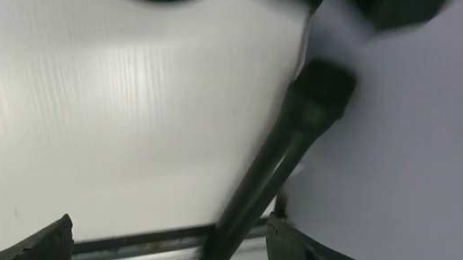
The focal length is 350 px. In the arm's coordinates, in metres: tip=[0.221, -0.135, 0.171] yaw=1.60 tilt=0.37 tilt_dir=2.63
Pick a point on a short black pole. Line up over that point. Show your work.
Short black pole: at (317, 98)
Where the gripper would land: (135, 101)
Error right in the image ≈ 0.135 m
Error up in the image ≈ 0.006 m
Image right, in the arm's axes = (cos(yaw), sin(yaw)) = (cos(1.60), sin(1.60)) = (-0.029, 1.000)
Image up, in the arm's axes = (-sin(yaw), cos(yaw)) = (-1.000, -0.029)
Move = error right * image right + error up * image up = 0.135 * (-0.029, 1.000) + 0.006 * (-1.000, -0.029) = (-0.010, 0.135) m
Goal = tip + move = (0.221, -0.135) + (-0.010, 0.135) = (0.211, 0.000) m
Distance to move = sqrt((-0.010)^2 + 0.135^2) = 0.135 m
Lined up to begin with (within 0.02 m)? 0.135 >= 0.02, so no
